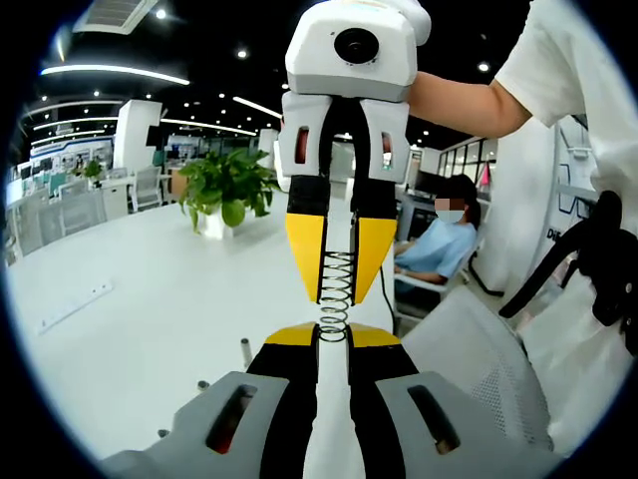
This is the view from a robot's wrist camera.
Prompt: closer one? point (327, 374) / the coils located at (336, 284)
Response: The coils located at (336, 284)

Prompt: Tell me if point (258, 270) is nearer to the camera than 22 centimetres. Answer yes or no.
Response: No

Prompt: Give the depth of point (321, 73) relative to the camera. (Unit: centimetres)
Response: 9.0 centimetres

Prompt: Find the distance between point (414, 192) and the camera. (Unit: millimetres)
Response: 3325 millimetres

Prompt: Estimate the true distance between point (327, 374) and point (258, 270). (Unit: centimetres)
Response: 32.0 centimetres

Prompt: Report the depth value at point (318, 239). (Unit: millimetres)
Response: 107 millimetres

